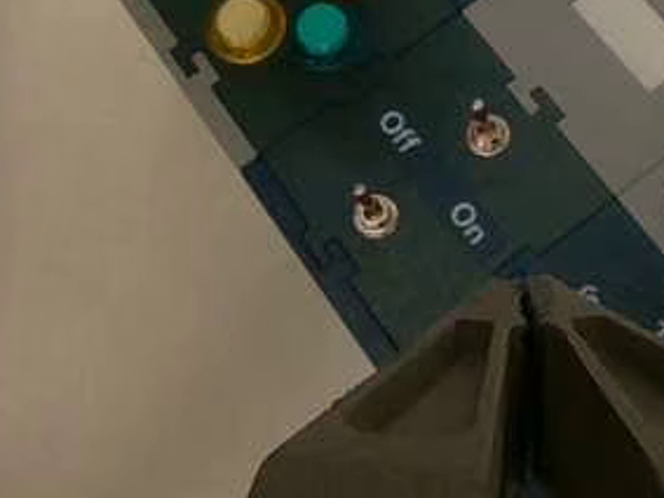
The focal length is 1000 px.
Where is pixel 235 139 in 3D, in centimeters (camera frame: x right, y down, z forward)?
(-3.7, -4.4, 40.3)

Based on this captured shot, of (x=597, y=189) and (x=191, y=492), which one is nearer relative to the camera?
(x=597, y=189)

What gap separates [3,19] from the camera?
539 mm

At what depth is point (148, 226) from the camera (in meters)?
0.495

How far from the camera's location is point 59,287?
0.498 m

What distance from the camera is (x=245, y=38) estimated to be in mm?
403

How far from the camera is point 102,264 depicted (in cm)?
49.6

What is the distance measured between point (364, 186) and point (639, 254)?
0.107m

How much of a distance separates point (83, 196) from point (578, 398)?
16.94 inches

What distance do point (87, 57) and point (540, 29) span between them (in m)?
0.248

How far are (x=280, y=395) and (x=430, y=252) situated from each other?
0.124 m

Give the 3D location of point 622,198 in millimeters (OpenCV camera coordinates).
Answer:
(110, -19, 365)

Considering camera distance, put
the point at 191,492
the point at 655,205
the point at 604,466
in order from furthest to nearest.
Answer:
the point at 191,492
the point at 655,205
the point at 604,466

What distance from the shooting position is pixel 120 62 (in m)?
0.518

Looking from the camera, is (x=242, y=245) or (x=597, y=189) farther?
(x=242, y=245)

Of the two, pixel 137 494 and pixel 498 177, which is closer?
pixel 498 177

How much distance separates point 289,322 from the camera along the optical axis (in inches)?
18.51

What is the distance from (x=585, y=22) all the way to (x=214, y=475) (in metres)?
0.254

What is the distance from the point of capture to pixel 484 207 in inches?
14.80

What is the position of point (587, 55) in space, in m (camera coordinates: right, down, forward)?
(0.101, -0.076, 0.380)

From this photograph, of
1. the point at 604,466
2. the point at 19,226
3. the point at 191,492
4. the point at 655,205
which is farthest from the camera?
the point at 19,226

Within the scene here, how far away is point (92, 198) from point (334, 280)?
0.173m

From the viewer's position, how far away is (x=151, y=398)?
477mm
